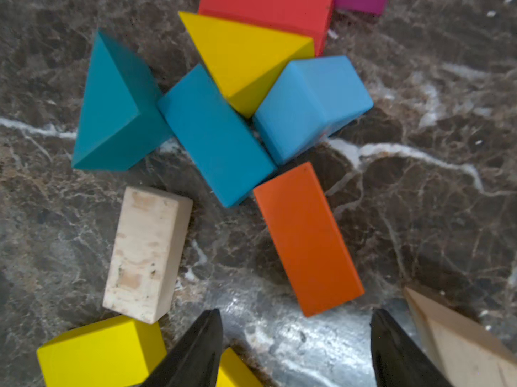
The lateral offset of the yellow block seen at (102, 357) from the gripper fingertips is 0.097m left.
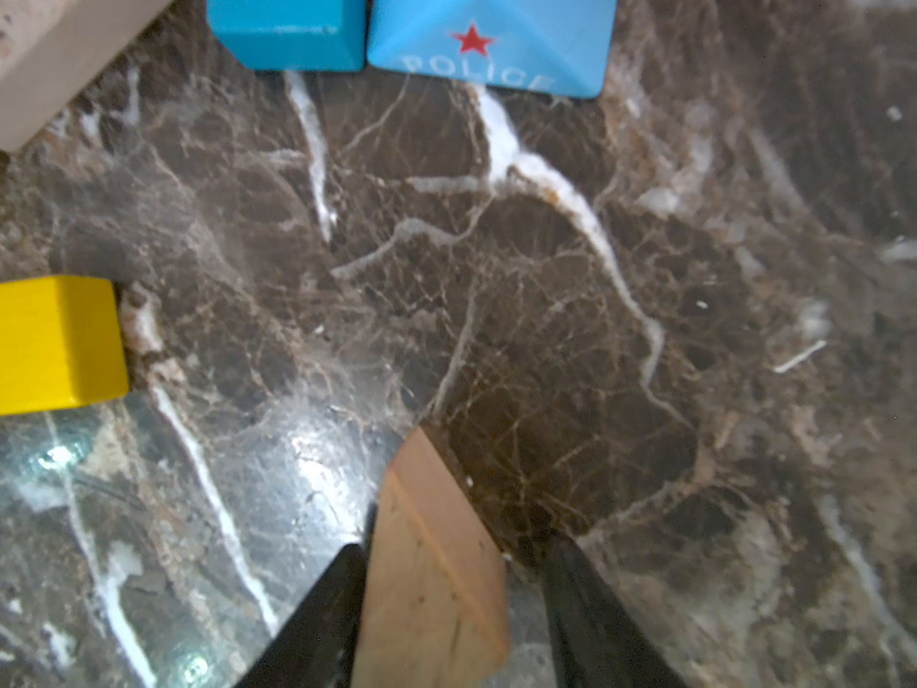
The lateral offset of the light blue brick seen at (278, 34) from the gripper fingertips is 0.038m left.
